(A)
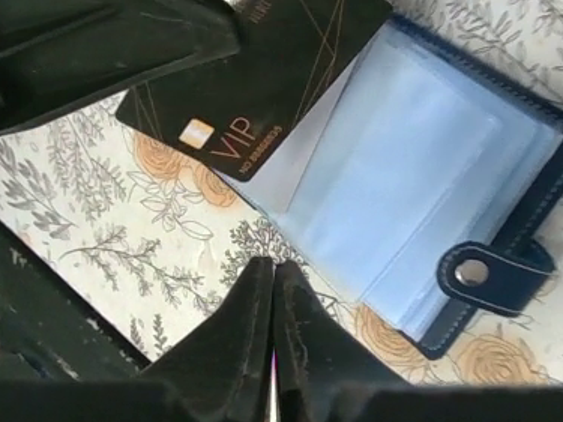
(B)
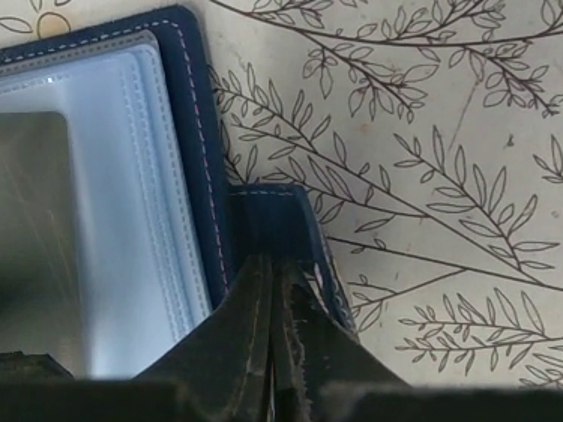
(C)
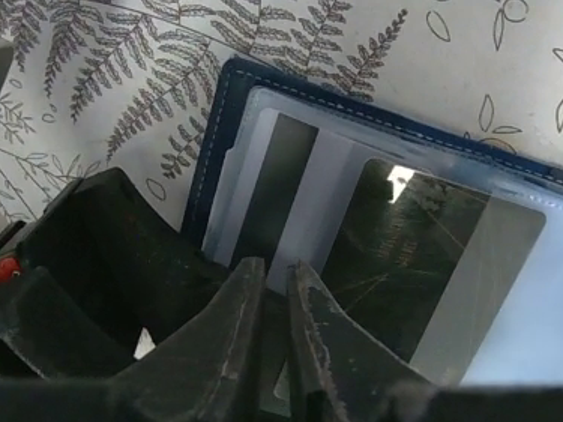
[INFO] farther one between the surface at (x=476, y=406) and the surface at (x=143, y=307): The surface at (x=143, y=307).
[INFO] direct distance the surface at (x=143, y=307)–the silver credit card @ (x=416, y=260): 8.2 cm.
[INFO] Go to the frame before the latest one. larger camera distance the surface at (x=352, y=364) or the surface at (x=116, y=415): The surface at (x=352, y=364).
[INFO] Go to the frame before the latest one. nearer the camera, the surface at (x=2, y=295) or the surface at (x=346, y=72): The surface at (x=346, y=72).
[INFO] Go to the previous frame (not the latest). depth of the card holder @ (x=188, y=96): 14.4 cm.
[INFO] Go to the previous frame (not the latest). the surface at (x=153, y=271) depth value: 15.0 cm.
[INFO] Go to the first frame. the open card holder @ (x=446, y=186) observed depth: 23.5 cm.
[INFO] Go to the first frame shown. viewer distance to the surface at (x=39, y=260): 40.4 cm.
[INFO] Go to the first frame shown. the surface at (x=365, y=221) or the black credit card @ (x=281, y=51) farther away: The surface at (x=365, y=221).
